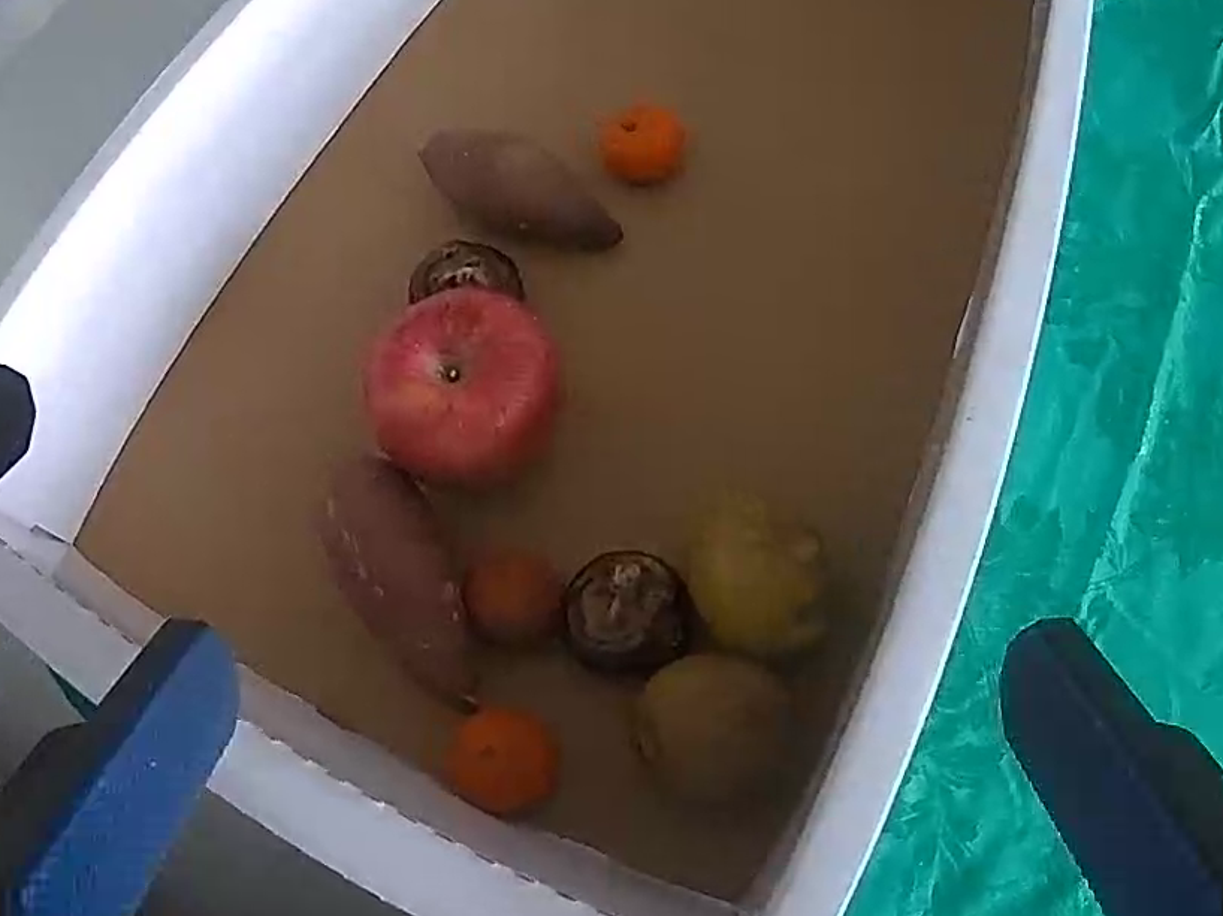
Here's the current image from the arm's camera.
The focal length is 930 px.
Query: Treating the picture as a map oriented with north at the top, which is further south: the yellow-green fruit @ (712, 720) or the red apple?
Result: the yellow-green fruit
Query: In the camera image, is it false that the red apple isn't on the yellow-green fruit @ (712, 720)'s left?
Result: yes
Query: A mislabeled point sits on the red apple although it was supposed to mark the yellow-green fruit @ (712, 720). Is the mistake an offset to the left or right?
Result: left
